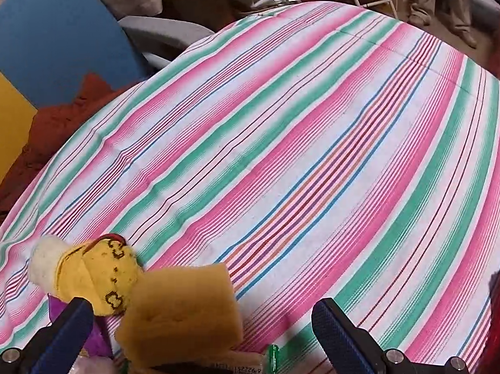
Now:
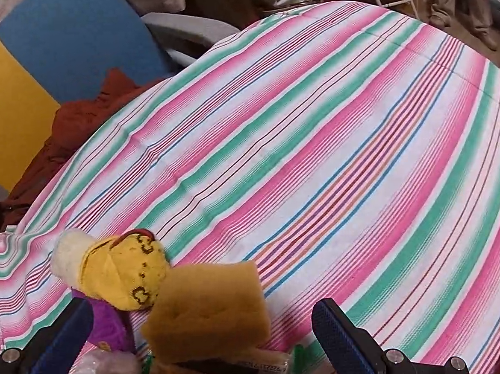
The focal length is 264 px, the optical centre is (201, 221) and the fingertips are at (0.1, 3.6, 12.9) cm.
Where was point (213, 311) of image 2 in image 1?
[186, 315]
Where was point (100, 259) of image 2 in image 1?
[73, 265]
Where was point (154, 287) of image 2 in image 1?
[126, 292]
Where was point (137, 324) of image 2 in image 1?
[112, 329]
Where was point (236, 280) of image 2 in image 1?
[207, 283]
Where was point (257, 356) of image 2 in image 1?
[232, 358]
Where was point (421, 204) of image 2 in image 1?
[396, 201]
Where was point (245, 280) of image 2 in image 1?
[216, 283]
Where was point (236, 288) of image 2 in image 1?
[208, 291]
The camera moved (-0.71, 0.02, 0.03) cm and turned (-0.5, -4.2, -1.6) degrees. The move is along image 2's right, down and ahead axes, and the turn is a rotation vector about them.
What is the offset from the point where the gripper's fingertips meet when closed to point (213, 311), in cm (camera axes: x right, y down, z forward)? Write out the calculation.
Same point in image 1: (186, 315)
Lens distortion: too large to triangulate
Estimated depth ≈ 13.2 cm
Right of the camera ≈ 0.6 cm
Down from the camera ≈ 4.7 cm
From the fingertips = (right, down, depth) − fingertips = (0.6, 4.7, 13.2) − (0.1, 3.6, 12.9) = (0.5, 1.1, 0.3) cm
Between the fingers? maybe
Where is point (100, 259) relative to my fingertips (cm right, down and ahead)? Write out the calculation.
Same point in image 1: (73, 265)
Lens distortion: too large to triangulate
Estimated depth ≈ 18.0 cm
Right of the camera ≈ -7.3 cm
Down from the camera ≈ 2.8 cm
From the fingertips = (right, down, depth) − fingertips = (-7.3, 2.8, 18.0) − (0.1, 3.6, 12.9) = (-7.4, -0.8, 5.1) cm
Between the fingers? no
